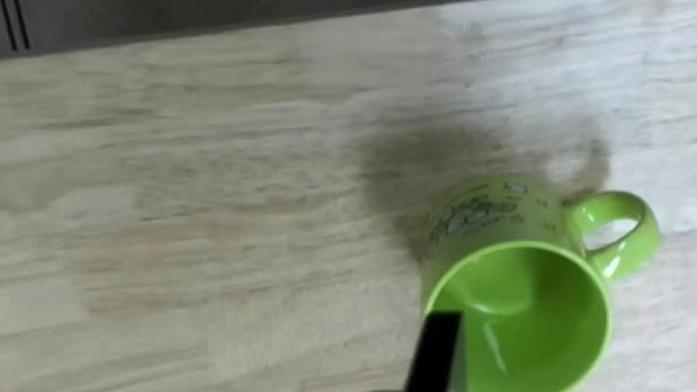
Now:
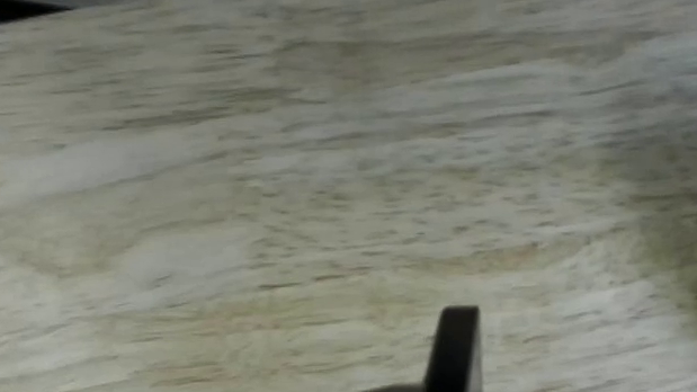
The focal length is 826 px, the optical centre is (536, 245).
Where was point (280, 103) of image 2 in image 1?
[148, 117]
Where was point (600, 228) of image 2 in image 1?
[341, 190]
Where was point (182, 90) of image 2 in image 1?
[86, 108]
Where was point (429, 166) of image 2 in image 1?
[240, 155]
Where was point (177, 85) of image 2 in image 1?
[82, 104]
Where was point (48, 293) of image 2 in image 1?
[7, 221]
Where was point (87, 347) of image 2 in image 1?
[34, 251]
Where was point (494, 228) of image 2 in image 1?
[280, 189]
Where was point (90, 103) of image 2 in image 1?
[27, 113]
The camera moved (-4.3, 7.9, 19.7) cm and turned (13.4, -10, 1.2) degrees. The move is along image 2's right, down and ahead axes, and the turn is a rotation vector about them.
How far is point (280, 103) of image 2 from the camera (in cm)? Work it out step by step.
In image 1: (148, 117)
Lens distortion: small
Corrected for the turn = (148, 117) rotated by (-13.4, 10, -1.2) degrees = (314, 320)
Parallax in y = 320 - 103 = 217 px
Pixels from centre = 320 - 245 = 75 px
Depth = (focal length * move down - pixels from centre * move ahead) / parallax = (826 * 7.9 - 75 * 19.7) / 217 = (6525.4 - 1477.5) / 217 = 5047.9 / 217 = 23.3 cm
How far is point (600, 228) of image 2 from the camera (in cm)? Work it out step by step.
In image 1: (341, 190)
Lens distortion: small
Corrected for the turn = (341, 190) rotated by (-13.4, 10, -1.2) degrees = (489, 387)
Parallax in y = 387 - 228 = 159 px
Pixels from centre = 387 - 245 = 142 px
Depth = (focal length * move down - pixels from centre * move ahead) / parallax = (826 * 7.9 - 142 * 19.7) / 159 = (6525.4 - 2797.4) / 159 = 3728 / 159 = 23.4 cm
